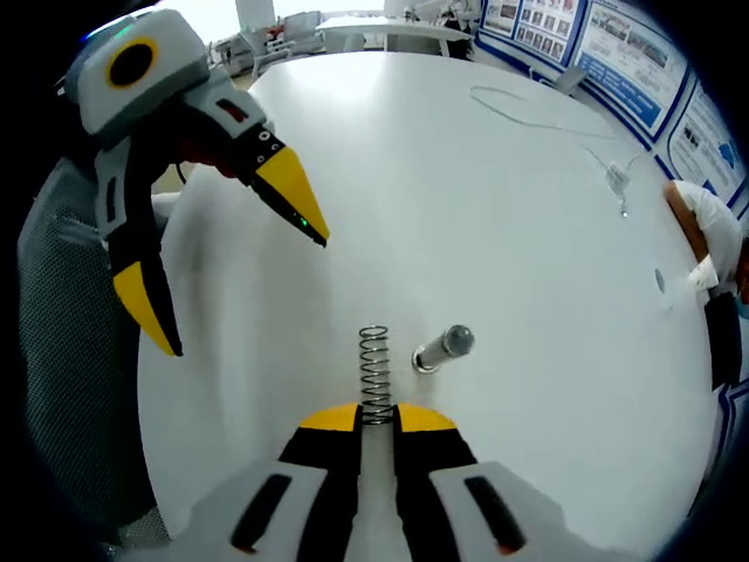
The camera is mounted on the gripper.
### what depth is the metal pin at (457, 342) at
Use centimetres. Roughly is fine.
8 centimetres

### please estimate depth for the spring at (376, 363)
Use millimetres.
133 millimetres

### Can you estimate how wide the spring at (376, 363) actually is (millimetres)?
15 millimetres

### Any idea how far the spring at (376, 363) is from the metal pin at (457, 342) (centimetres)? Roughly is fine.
6 centimetres

